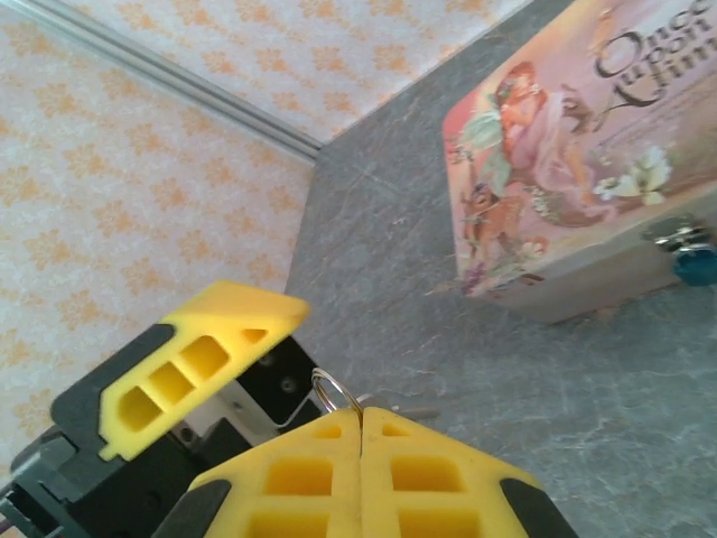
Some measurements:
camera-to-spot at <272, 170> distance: 829 millimetres
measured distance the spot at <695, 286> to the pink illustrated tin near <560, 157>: 110 millimetres
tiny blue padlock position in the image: <695, 266>
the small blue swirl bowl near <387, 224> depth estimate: not in the image
